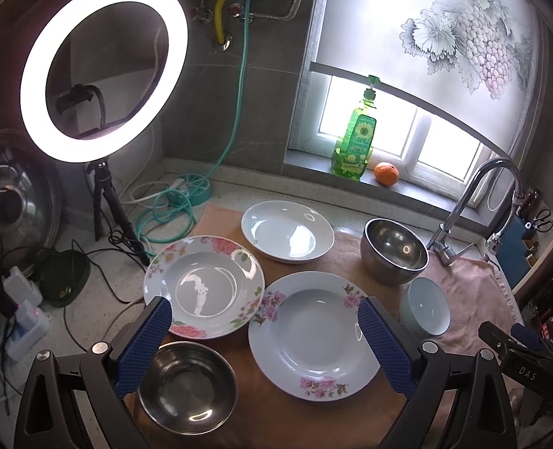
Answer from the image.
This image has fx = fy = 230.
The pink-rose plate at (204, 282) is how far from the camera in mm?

346 mm

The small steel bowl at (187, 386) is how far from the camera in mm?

216 mm

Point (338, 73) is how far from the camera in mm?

487 mm

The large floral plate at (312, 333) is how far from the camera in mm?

309 mm

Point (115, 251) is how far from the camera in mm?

395 mm

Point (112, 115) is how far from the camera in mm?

339 mm

